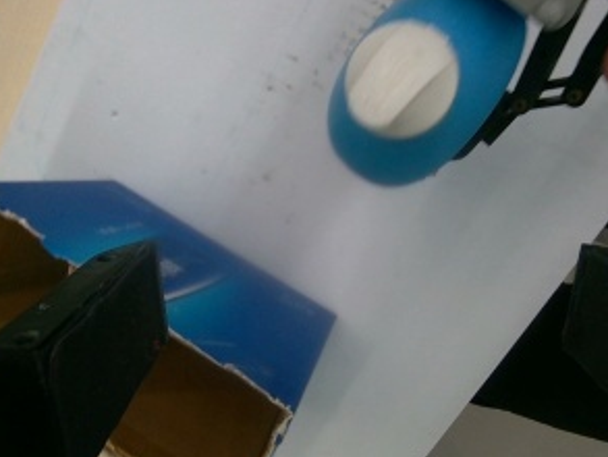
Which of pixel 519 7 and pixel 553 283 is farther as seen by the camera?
pixel 553 283

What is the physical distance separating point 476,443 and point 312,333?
3.317 feet

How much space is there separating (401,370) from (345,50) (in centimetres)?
28.2

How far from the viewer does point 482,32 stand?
14.1 centimetres

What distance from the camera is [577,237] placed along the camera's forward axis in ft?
1.170

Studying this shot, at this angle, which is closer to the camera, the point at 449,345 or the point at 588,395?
the point at 449,345

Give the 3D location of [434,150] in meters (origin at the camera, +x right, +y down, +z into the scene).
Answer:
(0.044, -0.026, 0.150)

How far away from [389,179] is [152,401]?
0.269 metres

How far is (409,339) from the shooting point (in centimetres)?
39.6

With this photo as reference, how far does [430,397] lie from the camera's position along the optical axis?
1.312ft

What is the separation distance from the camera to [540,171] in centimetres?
35.5

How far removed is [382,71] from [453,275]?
0.292 meters

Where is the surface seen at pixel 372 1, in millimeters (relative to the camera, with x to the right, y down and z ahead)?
(56, -184, 363)

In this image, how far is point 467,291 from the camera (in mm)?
380

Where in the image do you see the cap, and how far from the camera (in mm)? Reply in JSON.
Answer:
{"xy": [401, 79], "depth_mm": 121}

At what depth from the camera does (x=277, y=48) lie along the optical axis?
1.258ft

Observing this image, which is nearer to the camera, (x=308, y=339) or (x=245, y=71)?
(x=308, y=339)

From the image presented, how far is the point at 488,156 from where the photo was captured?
0.362 m
